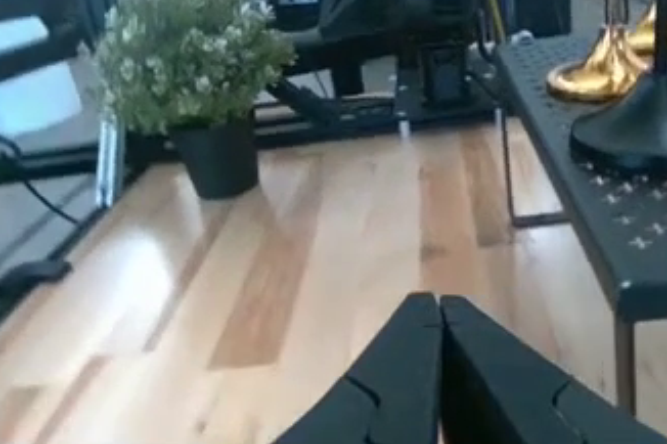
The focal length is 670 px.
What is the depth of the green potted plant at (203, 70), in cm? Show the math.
Real size: about 15.3 cm
Endpoints: (145, 134), (259, 9)
Size in pixels = sqrt((259 - 145)^2 + (134 - 9)^2) = 169 px
Distance = focal length * real size / size in pixels = 670 * 15.3 / 169 = 60.7 cm
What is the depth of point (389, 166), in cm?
67.7
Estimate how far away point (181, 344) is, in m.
0.446
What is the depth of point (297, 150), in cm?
76.5
